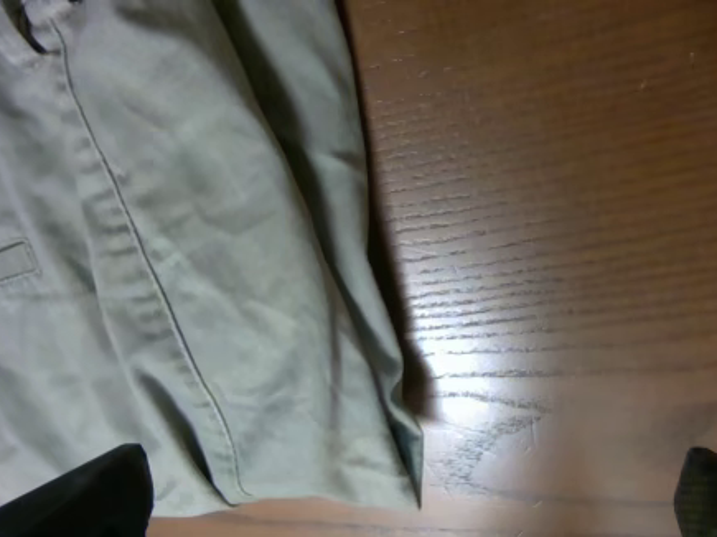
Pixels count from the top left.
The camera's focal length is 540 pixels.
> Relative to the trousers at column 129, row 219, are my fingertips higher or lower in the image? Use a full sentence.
In the image, the fingertips appear lower than the trousers at column 129, row 219.
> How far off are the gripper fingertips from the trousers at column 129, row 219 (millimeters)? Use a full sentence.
The trousers at column 129, row 219 is located 165 millimeters from the end effector's fingertips.
